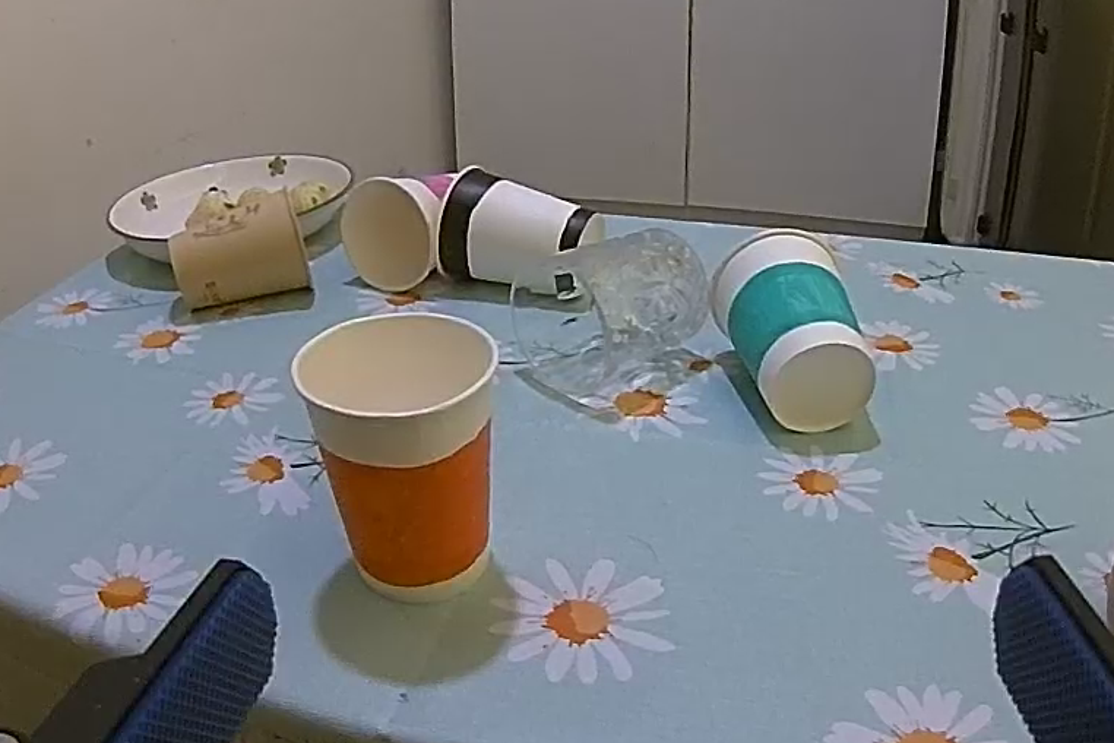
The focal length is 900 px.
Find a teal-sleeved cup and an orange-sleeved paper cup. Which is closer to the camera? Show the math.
Teal-sleeved cup: at (781, 299), depth ≈ 43.5 cm
Orange-sleeved paper cup: at (374, 445), depth ≈ 28.2 cm
Comparison: 28.2 < 43.5
Closer: orange-sleeved paper cup
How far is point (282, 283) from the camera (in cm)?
55.5
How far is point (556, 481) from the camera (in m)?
0.40
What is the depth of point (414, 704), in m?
0.28
